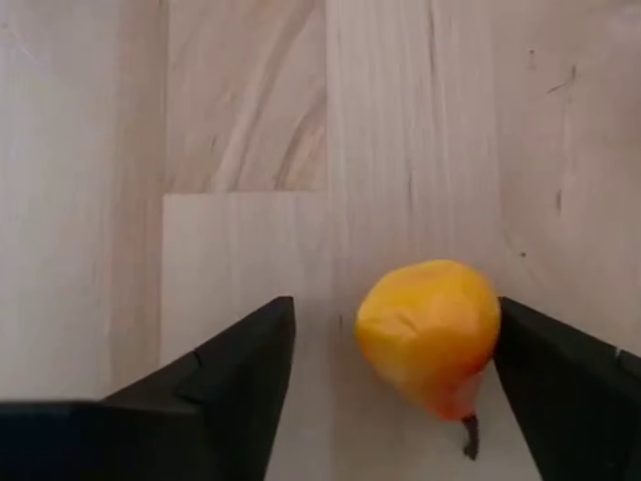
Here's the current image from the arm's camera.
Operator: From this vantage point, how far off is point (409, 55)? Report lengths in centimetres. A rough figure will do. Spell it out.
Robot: Twelve centimetres
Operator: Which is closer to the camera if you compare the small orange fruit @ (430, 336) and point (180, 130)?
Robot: The small orange fruit @ (430, 336)
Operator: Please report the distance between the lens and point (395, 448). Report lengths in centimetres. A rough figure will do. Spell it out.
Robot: Eleven centimetres
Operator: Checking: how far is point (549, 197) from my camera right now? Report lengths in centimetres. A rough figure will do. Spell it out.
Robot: Eleven centimetres
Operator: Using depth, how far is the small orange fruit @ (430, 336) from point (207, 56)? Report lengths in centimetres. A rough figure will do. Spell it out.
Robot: Ten centimetres
